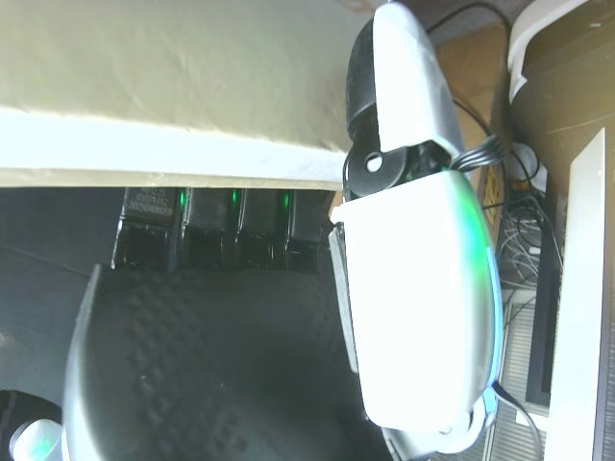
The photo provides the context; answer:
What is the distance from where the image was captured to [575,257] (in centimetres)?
49.9

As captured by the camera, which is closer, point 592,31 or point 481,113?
point 592,31

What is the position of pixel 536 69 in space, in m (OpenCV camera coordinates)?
(0.367, -0.288, 0.466)

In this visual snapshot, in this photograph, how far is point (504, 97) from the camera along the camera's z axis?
55.7 centimetres

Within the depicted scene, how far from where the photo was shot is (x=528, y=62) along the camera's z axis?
472 mm

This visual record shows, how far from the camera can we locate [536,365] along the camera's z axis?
0.689 metres

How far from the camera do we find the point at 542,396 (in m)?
0.637

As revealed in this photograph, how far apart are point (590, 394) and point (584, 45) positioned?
492 millimetres

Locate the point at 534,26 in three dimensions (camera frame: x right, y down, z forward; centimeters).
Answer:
(36.8, -36.1, 46.5)

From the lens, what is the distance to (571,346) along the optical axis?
0.460 meters

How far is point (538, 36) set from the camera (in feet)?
1.496

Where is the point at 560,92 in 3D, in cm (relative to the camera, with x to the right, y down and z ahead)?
(41.1, -25.4, 47.1)

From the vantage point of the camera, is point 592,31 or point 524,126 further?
point 524,126

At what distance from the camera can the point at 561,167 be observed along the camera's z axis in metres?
0.612

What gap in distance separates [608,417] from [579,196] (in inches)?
14.30

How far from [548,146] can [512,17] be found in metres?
0.251

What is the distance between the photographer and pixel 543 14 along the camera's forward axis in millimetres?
456

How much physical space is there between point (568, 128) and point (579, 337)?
36.3 centimetres

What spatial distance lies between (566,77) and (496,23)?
0.665 ft

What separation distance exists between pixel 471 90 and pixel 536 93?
0.359ft
